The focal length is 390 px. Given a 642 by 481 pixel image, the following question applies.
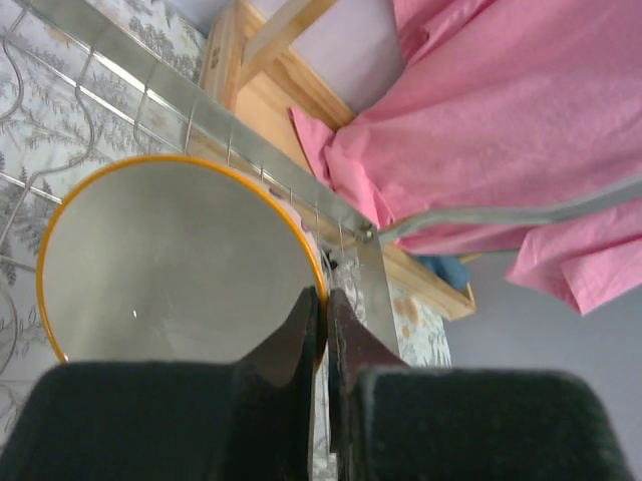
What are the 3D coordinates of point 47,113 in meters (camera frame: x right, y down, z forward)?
(-0.189, -0.090, 0.264)

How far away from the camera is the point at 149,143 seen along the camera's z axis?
32.7cm

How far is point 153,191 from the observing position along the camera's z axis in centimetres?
14.4

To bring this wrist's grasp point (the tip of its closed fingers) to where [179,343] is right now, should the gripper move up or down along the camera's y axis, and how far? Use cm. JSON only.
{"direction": "down", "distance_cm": 2.4}

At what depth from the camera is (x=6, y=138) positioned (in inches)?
9.33

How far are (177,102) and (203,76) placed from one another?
0.076m

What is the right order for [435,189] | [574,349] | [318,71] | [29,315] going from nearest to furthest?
1. [29,315]
2. [435,189]
3. [318,71]
4. [574,349]

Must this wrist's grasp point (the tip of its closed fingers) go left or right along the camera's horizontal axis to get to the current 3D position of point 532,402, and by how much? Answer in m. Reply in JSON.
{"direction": "right", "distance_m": 0.018}

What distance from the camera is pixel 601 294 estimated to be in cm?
40.3

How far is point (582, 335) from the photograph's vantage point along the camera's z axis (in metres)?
0.596

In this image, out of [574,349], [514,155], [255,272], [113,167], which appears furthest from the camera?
[574,349]

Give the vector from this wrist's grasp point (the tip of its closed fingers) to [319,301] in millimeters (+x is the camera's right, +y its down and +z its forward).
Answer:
(-1, -1, -24)

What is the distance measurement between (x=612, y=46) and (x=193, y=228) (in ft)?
1.516

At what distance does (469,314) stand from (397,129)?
387mm

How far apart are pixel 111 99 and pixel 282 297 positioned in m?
0.260

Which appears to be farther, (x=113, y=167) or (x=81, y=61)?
(x=81, y=61)

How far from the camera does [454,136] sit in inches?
18.49

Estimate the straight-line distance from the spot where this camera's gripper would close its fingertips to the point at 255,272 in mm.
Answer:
29

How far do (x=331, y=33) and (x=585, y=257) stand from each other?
398 millimetres

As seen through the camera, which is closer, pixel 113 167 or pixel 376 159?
pixel 113 167

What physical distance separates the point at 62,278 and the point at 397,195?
43.3 cm

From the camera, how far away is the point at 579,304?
40.9 cm

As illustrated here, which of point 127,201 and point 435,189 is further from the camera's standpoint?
point 435,189

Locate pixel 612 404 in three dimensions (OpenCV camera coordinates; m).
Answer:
(0.402, 0.223, 0.542)

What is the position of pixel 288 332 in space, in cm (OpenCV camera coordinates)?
(-0.9, 2.1, 9.6)

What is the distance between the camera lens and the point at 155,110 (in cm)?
34.6

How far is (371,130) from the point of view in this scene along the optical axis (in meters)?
0.513
